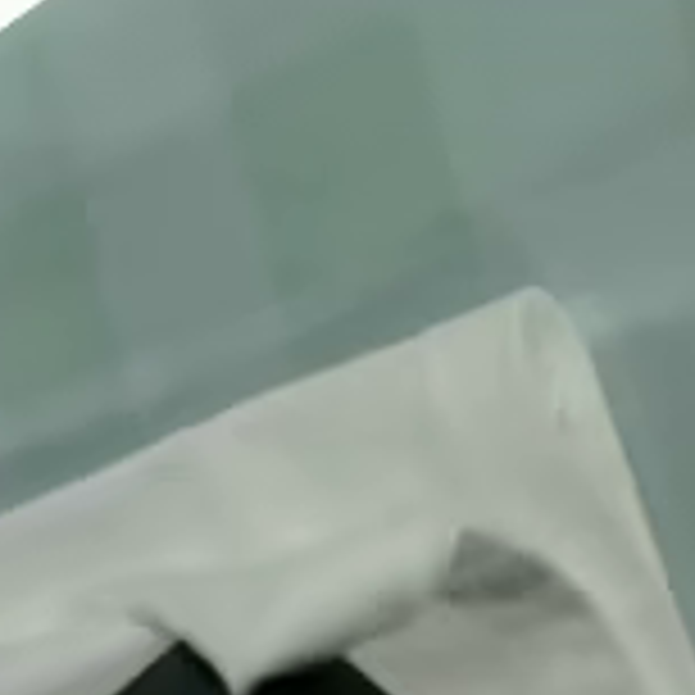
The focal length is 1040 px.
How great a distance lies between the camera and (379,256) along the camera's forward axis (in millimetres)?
198

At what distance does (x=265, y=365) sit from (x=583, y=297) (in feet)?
0.209

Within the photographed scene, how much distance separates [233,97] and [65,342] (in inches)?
2.67

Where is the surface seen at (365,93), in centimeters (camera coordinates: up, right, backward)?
(4.7, 0.3, -19.9)

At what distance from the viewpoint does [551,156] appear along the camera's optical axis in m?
0.183

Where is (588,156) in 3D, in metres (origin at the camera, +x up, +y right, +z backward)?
(0.031, 0.039, -0.181)

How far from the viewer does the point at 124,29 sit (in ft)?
0.738

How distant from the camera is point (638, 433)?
177 mm

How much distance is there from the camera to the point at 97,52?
8.98 inches

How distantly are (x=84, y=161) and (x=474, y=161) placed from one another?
0.091 metres

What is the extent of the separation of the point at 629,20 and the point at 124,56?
0.104 m

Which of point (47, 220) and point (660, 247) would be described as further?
point (47, 220)

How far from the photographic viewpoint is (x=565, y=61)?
0.183m

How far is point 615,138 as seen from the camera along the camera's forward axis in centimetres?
17.9

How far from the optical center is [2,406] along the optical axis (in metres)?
0.244

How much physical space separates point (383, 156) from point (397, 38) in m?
0.021

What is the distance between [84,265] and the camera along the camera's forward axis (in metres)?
0.231

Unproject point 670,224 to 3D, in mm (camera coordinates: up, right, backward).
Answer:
(19, 51, -174)

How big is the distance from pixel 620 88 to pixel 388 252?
0.155 feet

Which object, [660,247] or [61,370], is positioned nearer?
[660,247]
